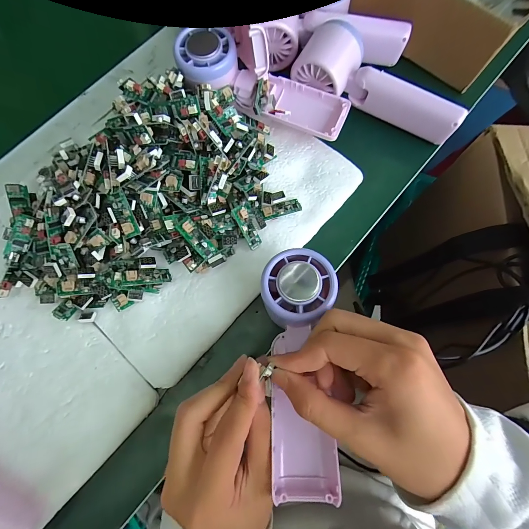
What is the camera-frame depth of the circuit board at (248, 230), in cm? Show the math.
Opposite edges: (236, 206), (257, 247)
True size across the view ~ 4.1 cm
Size in the image = sqrt((257 - 236)**2 + (247 - 206)**2) = 46 px
Focal length ~ 290 px
Distance = focal length * true size / size in the image = 290 * 4.1 / 46 = 25.8 cm
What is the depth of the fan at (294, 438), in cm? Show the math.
Opposite edges: (298, 248), (303, 502)
True size across the view ~ 18.1 cm
Size in the image = sqrt((303 - 298)**2 + (502 - 248)**2) = 254 px
Distance = focal length * true size / size in the image = 290 * 18.1 / 254 = 20.7 cm
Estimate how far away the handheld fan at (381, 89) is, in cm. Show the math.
Opposite edges: (306, 43), (465, 117)
True size across the view ~ 17.2 cm
Size in the image = sqrt((465 - 306)**2 + (117 - 43)**2) = 175 px
Distance = focal length * true size / size in the image = 290 * 17.2 / 175 = 28.5 cm
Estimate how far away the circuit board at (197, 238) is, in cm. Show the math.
Opposite edges: (178, 218), (212, 257)
True size across the view ~ 4.3 cm
Size in the image = sqrt((212 - 178)**2 + (257 - 218)**2) = 52 px
Distance = focal length * true size / size in the image = 290 * 4.3 / 52 = 24.0 cm
